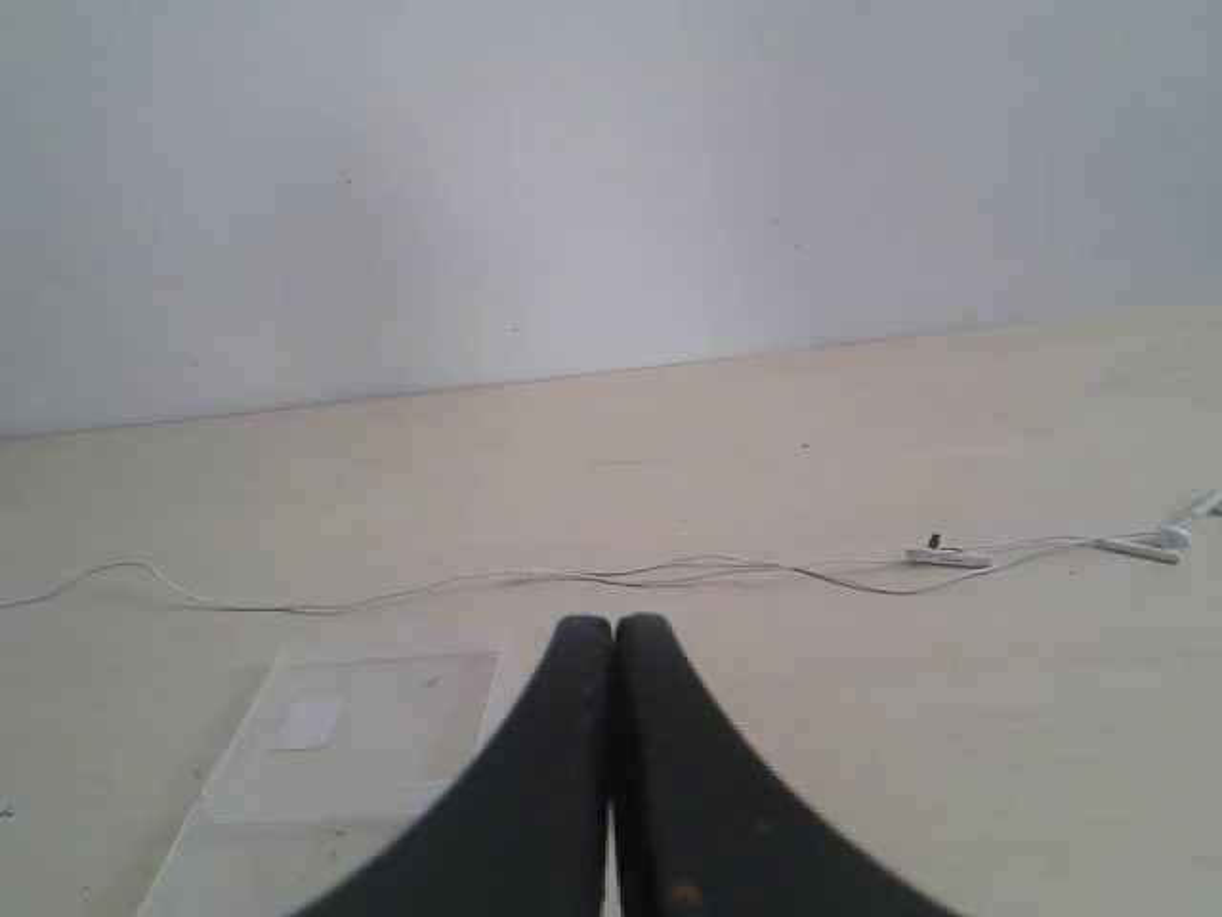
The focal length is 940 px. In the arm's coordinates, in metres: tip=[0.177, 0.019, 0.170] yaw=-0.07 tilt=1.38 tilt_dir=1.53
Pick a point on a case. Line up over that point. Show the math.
Case: at (361, 734)
Going straight down, the gripper lands: below the picture
Error right in the picture ≈ -0.138 m
Error up in the picture ≈ 0.191 m
Picture right, in the arm's axes = (cos(yaw), sin(yaw)) = (cos(-0.07), sin(-0.07)) = (0.998, -0.070)
Picture up, in the arm's axes = (-sin(yaw), cos(yaw)) = (0.070, 0.998)
Move = error right * picture right + error up * picture up = -0.138 * (0.998, -0.070) + 0.191 * (0.070, 0.998) = (-0.124, 0.200) m
Target = tip + move = (0.177, 0.019) + (-0.124, 0.200) = (0.053, 0.219) m
Distance to move = sqrt((-0.124)^2 + 0.200^2) = 0.235 m
Lined up already (within 0.02 m)? 0.235 >= 0.02, so no
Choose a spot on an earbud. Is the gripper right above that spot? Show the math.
Earbud: at (1158, 541)
Going straight down, the gripper lands: below the picture
Error right in the picture ≈ 0.229 m
Error up in the picture ≈ 0.265 m
Picture right, in the arm's axes = (cos(yaw), sin(yaw)) = (cos(-0.07), sin(-0.07)) = (0.998, -0.070)
Picture up, in the arm's axes = (-sin(yaw), cos(yaw)) = (0.070, 0.998)
Move = error right * picture right + error up * picture up = 0.229 * (0.998, -0.070) + 0.265 * (0.070, 0.998) = (0.247, 0.248) m
Target = tip + move = (0.177, 0.019) + (0.247, 0.248) = (0.424, 0.267) m
Distance to move = sqrt(0.247^2 + 0.248^2) = 0.350 m
Lined up (within 0.02 m)? 0.350 >= 0.02, so no
